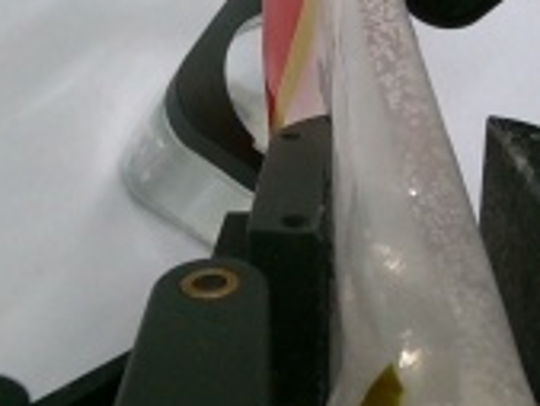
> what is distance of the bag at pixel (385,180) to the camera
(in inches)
3.4 inches.
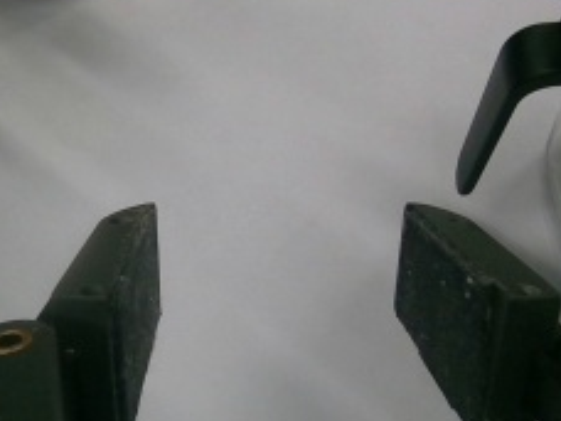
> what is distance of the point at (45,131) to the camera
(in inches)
10.4 inches.
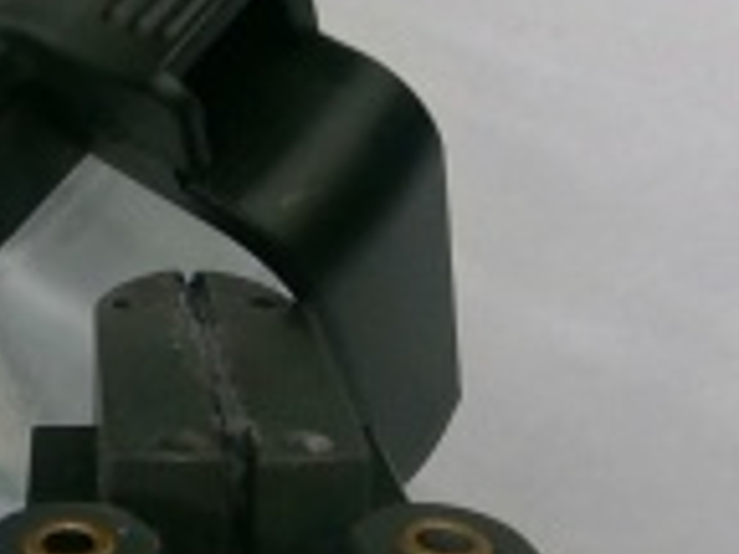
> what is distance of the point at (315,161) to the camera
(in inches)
4.1 inches.
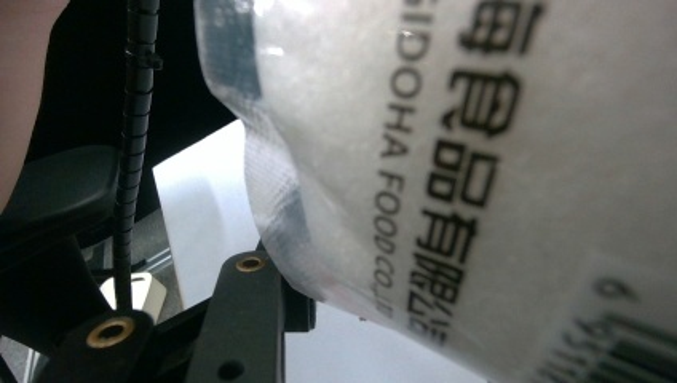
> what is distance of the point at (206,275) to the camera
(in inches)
10.5 inches.
